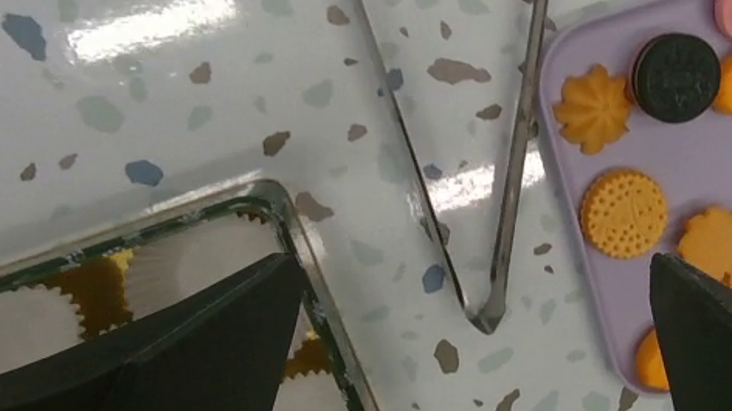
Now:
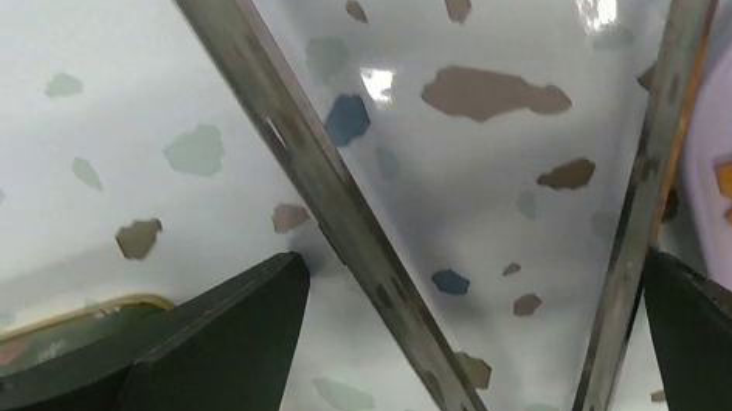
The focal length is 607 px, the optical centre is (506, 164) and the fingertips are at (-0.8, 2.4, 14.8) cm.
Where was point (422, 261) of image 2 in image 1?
[422, 158]
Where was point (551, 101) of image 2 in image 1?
[482, 76]
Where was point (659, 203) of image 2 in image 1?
[529, 129]
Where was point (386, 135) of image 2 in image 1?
[410, 88]
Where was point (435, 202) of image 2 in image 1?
[429, 125]
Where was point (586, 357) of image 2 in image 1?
[499, 222]
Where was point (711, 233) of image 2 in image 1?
[554, 139]
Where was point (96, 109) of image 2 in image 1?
[276, 71]
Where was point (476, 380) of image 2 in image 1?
[444, 239]
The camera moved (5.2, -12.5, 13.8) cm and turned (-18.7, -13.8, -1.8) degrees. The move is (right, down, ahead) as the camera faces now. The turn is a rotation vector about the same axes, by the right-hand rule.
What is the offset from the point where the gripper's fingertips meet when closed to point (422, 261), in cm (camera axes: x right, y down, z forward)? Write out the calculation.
Same point in image 1: (422, 158)
Lens distortion: small
Without the rotation = (422, 158) rotated by (18.7, 13.8, 1.8) degrees = (573, -49)
Disparity in y = -49 - 261 = -310 px
Pixels from centre = -49 - 164 = -213 px
Depth = (focal length * move down - pixels from centre * move ahead) / disparity = (607 * (-12.5) - (-213) * 13.8) / (-310) = (-7587.5 - (-2939.4)) / (-310) = -4648.1 / (-310) = 15.0 cm
Right of the camera = (x - centre x) * depth / focal length = (422 - 506) * 15.0 / 607 = -2.1 cm
Down from the camera = (y - centre y) * depth / focal length = (261 - 164) * 15.0 / 607 = 2.4 cm
Offset = (right, down, depth) - fingertips = (-2.1, 2.4, 15.0) - (-0.8, 2.4, 14.8) = (-1.3, 0.0, 0.2) cm
Between the fingers? yes
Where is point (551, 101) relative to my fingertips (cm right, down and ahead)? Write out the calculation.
Same point in image 1: (482, 76)
Lens distortion: small
Without the rotation = (482, 76) rotated by (18.7, 13.8, 1.8) degrees = (644, -148)
Disparity in y = -148 - 101 = -249 px
Pixels from centre = -148 - 164 = -312 px
Depth = (focal length * move down - pixels from centre * move ahead) / disparity = (607 * (-12.5) - (-312) * 13.8) / (-249) = (-7587.5 - (-4305.6)) / (-249) = -3281.9 / (-249) = 13.2 cm
Right of the camera = (x - centre x) * depth / focal length = (551 - 506) * 13.2 / 607 = 1.0 cm
Down from the camera = (y - centre y) * depth / focal length = (101 - 164) * 13.2 / 607 = -1.4 cm
Offset = (right, down, depth) - fingertips = (1.0, -1.4, 13.2) - (-0.8, 2.4, 14.8) = (1.8, -3.8, -1.6) cm
Between the fingers? no
